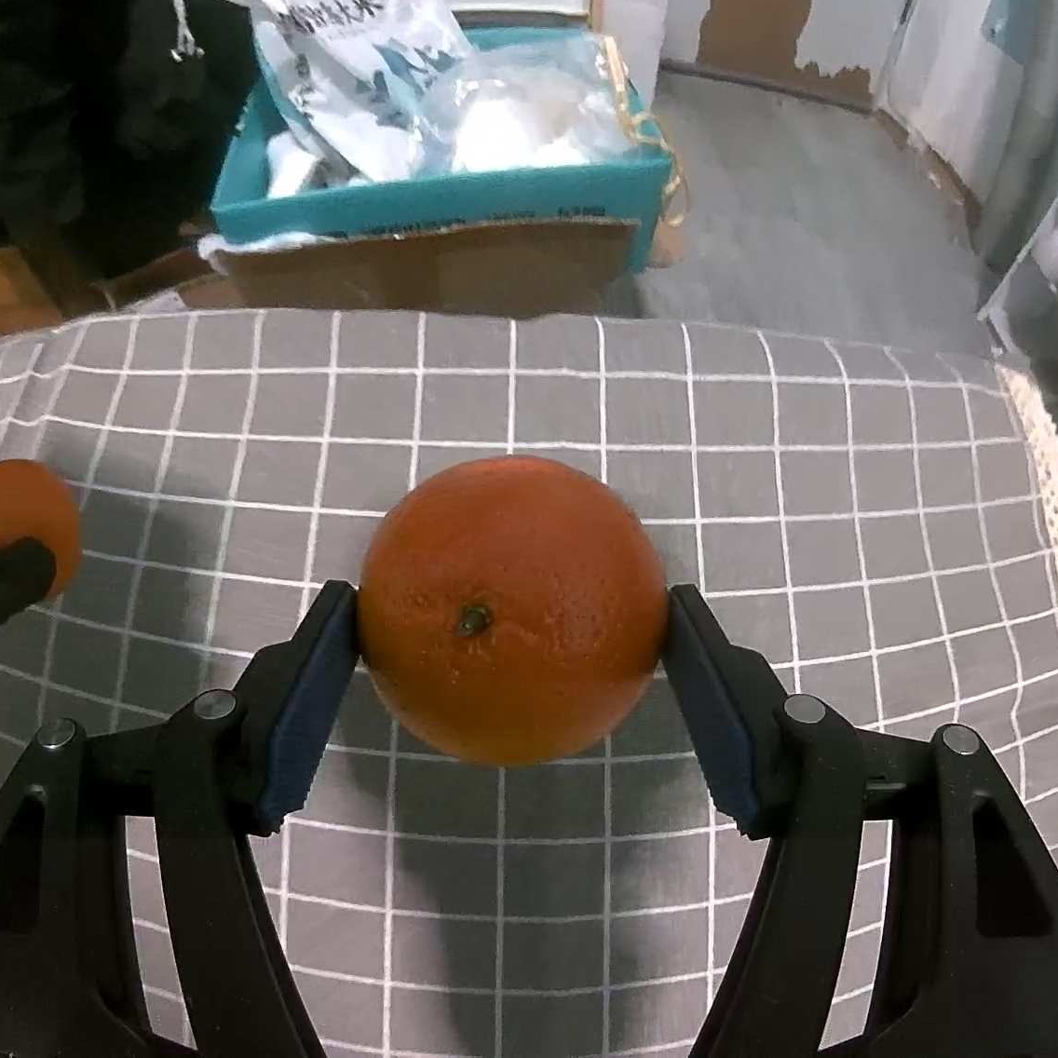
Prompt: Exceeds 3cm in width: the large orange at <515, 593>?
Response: yes

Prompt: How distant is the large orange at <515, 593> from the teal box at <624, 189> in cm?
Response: 37.7cm

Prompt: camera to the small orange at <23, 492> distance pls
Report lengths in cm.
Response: 12.3cm

